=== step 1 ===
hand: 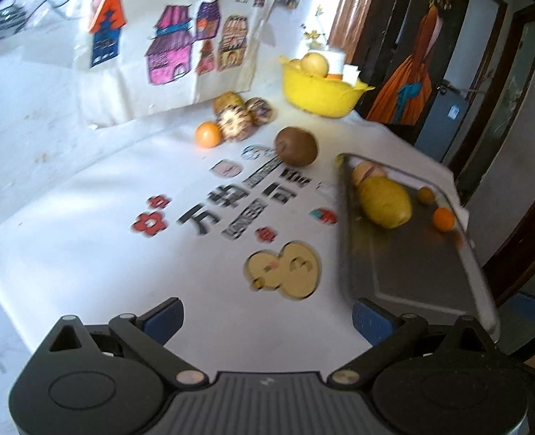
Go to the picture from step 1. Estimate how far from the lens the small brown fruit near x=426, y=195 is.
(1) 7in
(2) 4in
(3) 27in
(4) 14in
4
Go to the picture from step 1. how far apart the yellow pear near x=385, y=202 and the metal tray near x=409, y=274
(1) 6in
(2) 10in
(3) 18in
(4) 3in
4
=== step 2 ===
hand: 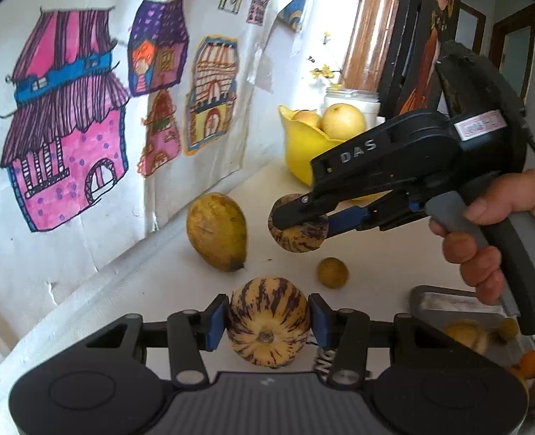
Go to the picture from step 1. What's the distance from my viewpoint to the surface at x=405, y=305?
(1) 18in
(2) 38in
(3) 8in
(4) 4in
3
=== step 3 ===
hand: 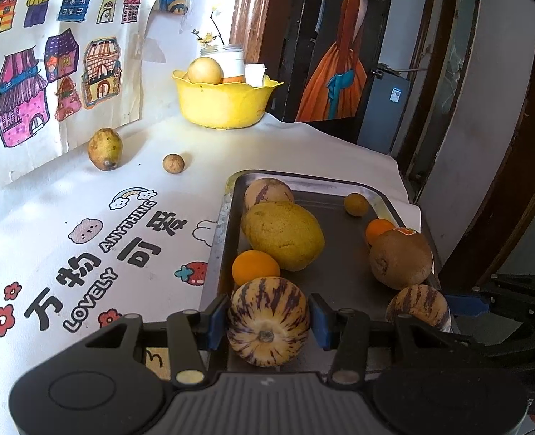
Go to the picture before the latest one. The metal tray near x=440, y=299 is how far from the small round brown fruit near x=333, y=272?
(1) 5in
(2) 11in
1
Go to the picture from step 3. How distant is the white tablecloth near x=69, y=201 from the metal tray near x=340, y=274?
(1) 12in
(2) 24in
1
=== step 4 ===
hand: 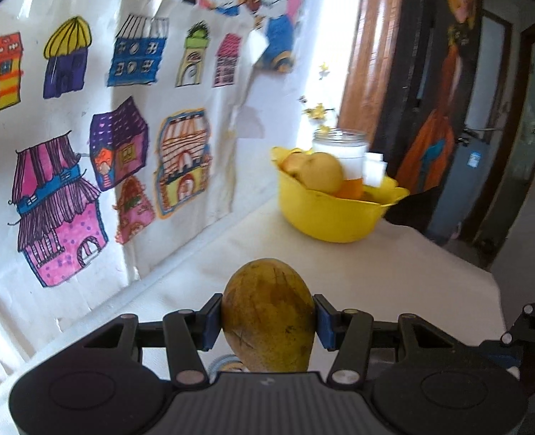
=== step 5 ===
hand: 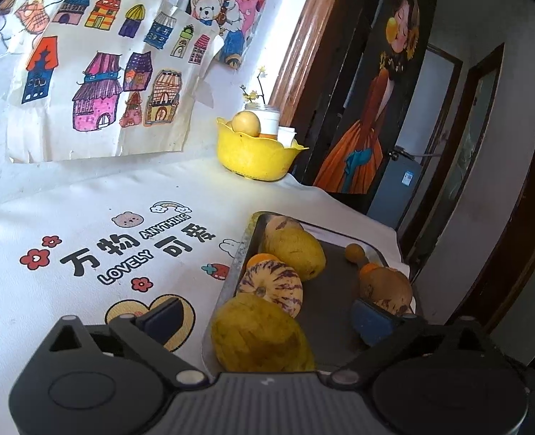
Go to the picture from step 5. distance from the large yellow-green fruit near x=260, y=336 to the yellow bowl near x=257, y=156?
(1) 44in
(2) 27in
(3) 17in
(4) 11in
3
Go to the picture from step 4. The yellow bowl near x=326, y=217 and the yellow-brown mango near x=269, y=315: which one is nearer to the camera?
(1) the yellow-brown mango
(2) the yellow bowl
1
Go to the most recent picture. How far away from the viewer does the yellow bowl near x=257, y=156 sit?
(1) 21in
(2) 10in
1
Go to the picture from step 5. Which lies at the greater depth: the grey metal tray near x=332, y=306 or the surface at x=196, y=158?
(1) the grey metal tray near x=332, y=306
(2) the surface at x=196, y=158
2
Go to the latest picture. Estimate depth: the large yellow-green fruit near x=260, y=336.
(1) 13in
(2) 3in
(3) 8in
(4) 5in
4
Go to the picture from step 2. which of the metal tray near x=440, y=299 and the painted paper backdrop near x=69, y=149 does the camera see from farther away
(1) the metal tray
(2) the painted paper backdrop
1
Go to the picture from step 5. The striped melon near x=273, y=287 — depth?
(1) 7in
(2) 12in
1
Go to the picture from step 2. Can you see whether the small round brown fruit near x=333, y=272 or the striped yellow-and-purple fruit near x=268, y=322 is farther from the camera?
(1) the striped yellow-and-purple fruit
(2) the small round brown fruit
2
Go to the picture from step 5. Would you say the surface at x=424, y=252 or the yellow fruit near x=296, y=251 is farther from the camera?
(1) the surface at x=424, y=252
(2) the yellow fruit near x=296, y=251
1
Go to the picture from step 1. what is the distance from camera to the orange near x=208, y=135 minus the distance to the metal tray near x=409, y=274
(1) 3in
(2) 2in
1
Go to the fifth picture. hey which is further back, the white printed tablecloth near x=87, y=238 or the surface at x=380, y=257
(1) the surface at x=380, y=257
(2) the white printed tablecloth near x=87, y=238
1
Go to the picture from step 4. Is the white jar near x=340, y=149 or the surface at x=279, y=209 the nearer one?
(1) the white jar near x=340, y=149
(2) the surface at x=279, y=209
1
